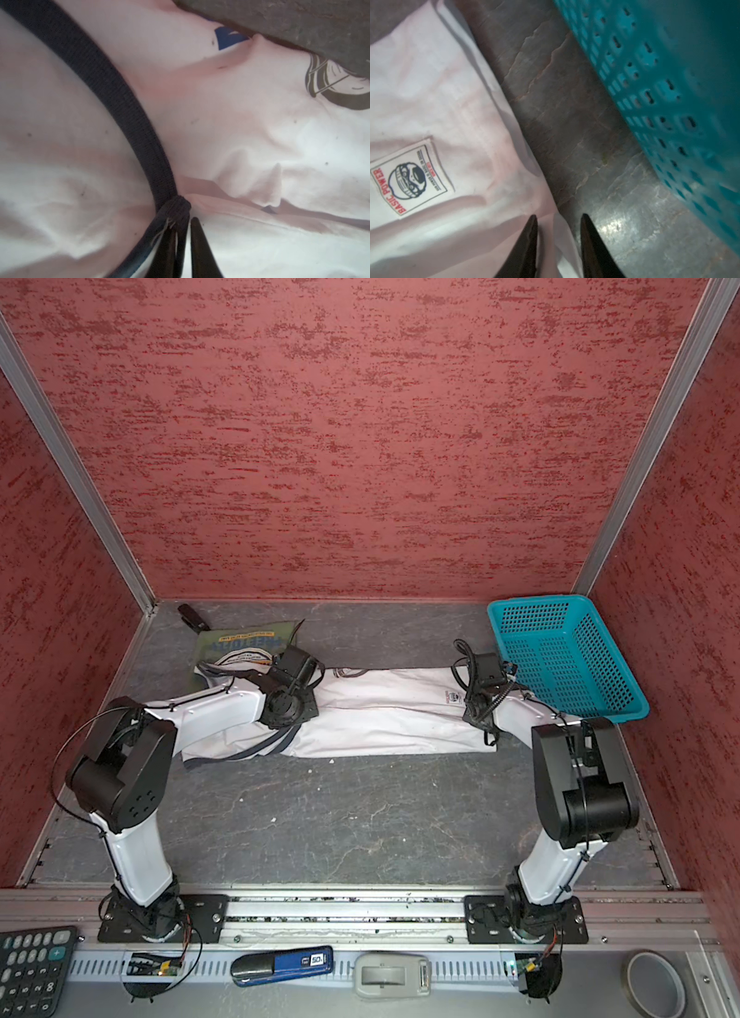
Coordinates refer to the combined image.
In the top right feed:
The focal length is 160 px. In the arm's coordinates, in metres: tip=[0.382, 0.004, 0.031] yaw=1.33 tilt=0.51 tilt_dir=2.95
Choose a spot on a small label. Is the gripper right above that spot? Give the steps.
Small label: pixel (409, 178)
Where the gripper would land: (555, 211)
Offset right in the image: about -0.094 m
Offset up in the image: about 0.025 m
Image right, in the arm's axes = (cos(yaw), sin(yaw)) = (cos(1.33), sin(1.33)) = (0.238, 0.971)
Image up, in the arm's axes = (-sin(yaw), cos(yaw)) = (-0.971, 0.238)
Move = offset right * image right + offset up * image up = -0.094 * (0.238, 0.971) + 0.025 * (-0.971, 0.238) = (-0.047, -0.085) m
Target = tip + move = (0.382, 0.004) + (-0.047, -0.085) = (0.335, -0.081) m
Length of the move = sqrt((-0.047)^2 + (-0.085)^2) = 0.097 m
Lined up (within 0.02 m)? 0.097 >= 0.02, so no
